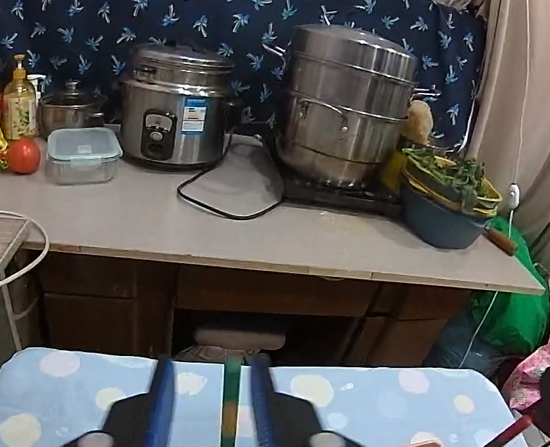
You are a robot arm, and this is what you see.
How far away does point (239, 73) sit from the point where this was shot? Looks like 42.1 in.
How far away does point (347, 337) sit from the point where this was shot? Looks like 38.0 in.
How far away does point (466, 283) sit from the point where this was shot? Looks like 29.0 in.
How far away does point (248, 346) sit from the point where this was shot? Looks like 45.8 in.
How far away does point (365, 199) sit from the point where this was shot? Looks like 34.1 in.
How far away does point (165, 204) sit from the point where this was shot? Looks like 28.8 in.
